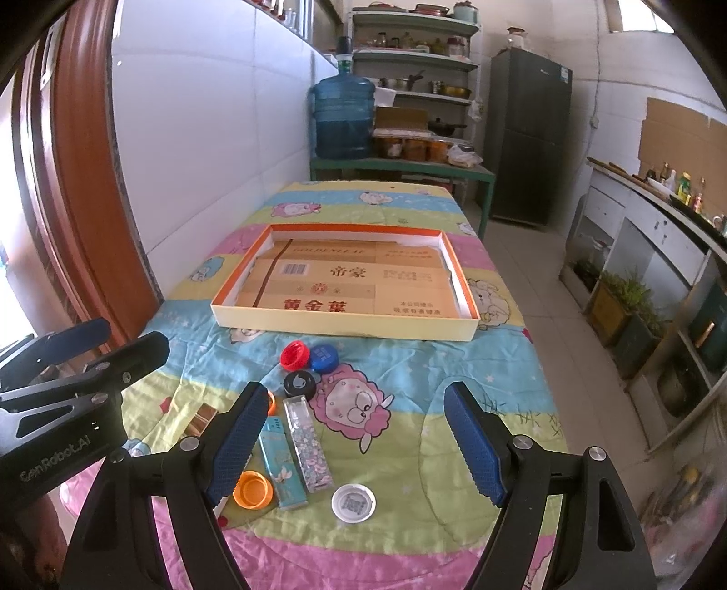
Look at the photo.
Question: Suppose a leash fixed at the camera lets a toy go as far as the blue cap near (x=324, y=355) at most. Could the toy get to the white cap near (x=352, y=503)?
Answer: yes

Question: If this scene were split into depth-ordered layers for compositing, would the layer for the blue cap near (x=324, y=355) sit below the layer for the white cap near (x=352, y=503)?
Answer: yes

